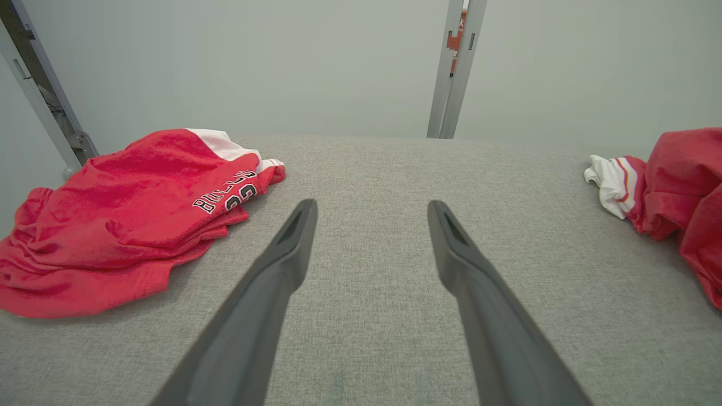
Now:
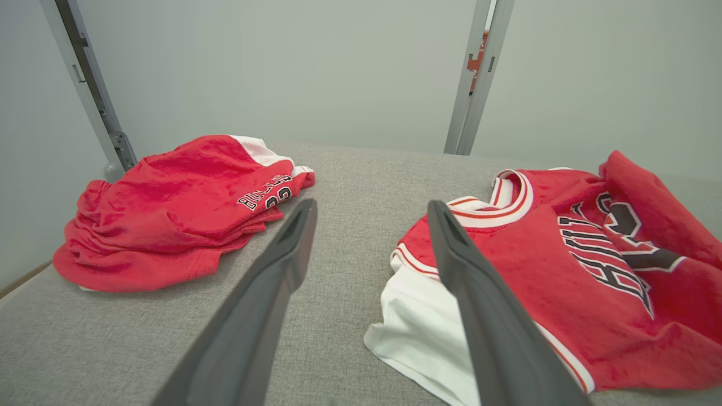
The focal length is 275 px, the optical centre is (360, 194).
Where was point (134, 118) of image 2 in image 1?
[94, 116]
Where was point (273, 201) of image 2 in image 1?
[234, 201]
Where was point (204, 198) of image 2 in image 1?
[160, 201]
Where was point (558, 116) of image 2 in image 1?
[540, 94]
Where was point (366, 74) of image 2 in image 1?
[341, 57]
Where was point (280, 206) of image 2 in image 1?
[245, 205]
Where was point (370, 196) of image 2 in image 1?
[346, 189]
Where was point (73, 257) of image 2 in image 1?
[4, 281]
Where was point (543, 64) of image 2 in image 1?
[524, 40]
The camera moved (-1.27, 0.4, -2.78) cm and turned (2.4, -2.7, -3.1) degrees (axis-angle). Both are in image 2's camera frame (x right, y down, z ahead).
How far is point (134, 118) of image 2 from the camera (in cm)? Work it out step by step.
Same point in image 1: (94, 116)
Lens distortion: too large to triangulate
Depth by eye ≈ 78.5 cm
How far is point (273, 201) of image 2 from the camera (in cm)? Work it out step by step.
Same point in image 1: (234, 201)
Lens distortion: small
Without the rotation = (234, 201) rotated by (-2.4, 2.7, 3.1) degrees = (249, 206)
Shift in x = 249 − 273 = -24 px
Pixels from centre = 249 − 360 = -111 px
Depth = (focal length × move right − pixels from centre × move ahead) / shift = (275 × (-1.27) − (-111) × (-2.78)) / (-24) = (-349.25 − 308.58) / (-24) = -657.83 / (-24) = 27.4 cm
